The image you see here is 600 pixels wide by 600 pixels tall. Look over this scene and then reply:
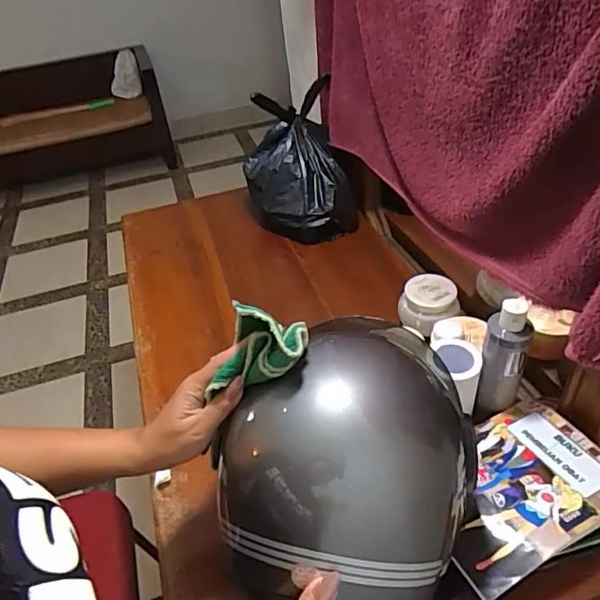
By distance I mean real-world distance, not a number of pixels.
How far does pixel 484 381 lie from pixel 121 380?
1.677 m

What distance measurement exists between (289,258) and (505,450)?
0.519 m

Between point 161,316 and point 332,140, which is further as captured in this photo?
point 332,140

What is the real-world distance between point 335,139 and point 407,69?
296 millimetres

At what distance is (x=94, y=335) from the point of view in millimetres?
2140

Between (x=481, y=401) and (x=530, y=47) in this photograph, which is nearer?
(x=530, y=47)

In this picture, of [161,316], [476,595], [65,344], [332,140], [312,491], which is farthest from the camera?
[65,344]

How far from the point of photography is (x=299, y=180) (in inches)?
38.52

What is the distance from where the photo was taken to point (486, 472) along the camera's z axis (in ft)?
1.842

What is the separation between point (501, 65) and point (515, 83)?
25 millimetres

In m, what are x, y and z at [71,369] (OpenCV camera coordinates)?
(-0.911, 0.279, 2.023)

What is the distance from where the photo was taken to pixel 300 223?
0.965 meters

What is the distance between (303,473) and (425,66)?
532mm

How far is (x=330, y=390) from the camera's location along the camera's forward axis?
0.442 metres

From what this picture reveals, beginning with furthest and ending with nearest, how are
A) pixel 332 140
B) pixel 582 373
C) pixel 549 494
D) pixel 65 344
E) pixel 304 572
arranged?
pixel 65 344 > pixel 332 140 > pixel 582 373 > pixel 549 494 > pixel 304 572

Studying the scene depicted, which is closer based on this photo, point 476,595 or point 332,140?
point 476,595

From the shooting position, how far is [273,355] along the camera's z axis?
0.430 metres

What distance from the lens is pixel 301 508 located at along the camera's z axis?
0.417 m

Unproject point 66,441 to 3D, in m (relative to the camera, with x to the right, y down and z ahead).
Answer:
(-0.209, 0.127, 0.455)

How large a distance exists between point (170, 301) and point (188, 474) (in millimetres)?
333

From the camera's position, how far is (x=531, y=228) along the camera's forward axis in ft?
1.815

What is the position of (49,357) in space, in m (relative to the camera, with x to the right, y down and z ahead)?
(-1.087, 0.249, 2.202)

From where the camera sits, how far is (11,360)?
7.318 ft
